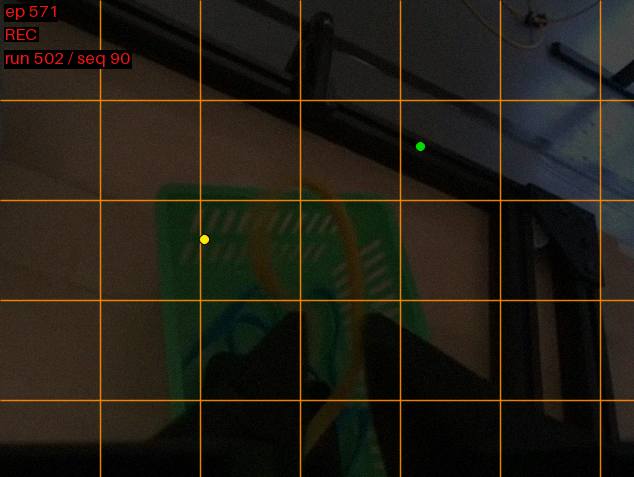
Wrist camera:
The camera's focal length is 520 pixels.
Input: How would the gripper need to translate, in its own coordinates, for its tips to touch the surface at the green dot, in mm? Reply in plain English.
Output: 73 mm to the right, 1 mm up and 243 mm forward in the hand's frame.
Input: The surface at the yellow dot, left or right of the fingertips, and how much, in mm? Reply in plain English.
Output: Should be 51 mm to the left.
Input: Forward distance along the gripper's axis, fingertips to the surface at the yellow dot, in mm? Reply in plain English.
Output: 126 mm in the pointing direction.
